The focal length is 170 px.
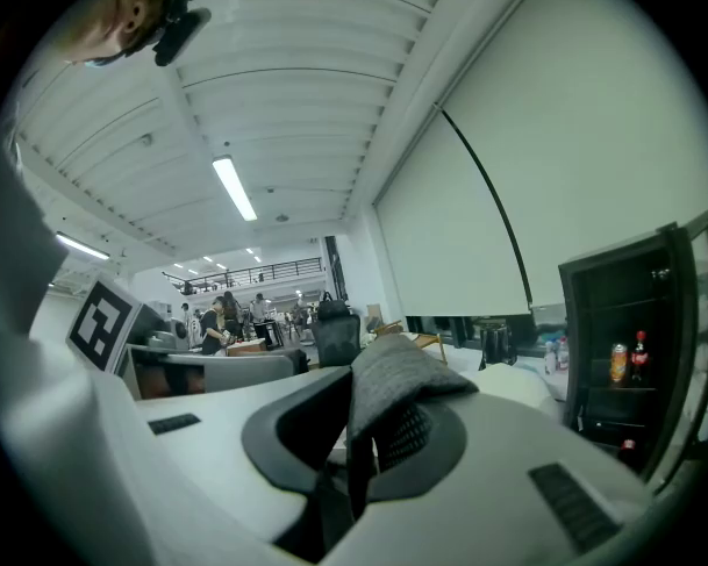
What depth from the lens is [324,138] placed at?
1584 millimetres

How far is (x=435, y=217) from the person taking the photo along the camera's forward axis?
1518mm

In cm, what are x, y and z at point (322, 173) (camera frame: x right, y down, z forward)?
(-43.0, -148.1, 213.8)

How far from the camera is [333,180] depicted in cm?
233.1

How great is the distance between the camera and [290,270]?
431.3 centimetres

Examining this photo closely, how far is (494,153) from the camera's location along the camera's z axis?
80.8 centimetres

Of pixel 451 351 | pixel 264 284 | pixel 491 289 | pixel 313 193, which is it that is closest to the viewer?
pixel 491 289

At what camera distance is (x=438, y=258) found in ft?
5.205

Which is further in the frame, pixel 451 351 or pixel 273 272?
pixel 273 272

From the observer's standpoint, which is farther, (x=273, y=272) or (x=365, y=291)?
(x=273, y=272)

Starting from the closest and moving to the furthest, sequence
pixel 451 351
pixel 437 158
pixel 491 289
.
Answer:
pixel 491 289 < pixel 437 158 < pixel 451 351

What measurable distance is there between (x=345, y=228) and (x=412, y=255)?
198.2 cm

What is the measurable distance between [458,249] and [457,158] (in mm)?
747

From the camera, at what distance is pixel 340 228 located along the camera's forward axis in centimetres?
355.8

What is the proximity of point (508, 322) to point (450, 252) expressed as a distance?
2.489ft

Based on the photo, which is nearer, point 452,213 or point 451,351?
point 452,213

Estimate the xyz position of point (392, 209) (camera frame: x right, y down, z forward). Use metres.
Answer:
(0.510, -0.978, 2.209)

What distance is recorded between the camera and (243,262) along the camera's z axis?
422.3cm

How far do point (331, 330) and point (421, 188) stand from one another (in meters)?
1.710

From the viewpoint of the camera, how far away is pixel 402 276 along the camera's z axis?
2.290m

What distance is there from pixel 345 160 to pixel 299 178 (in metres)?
0.661

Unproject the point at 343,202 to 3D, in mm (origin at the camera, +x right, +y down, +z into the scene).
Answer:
(-190, -1432, 2967)

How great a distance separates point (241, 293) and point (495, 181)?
506.0 cm
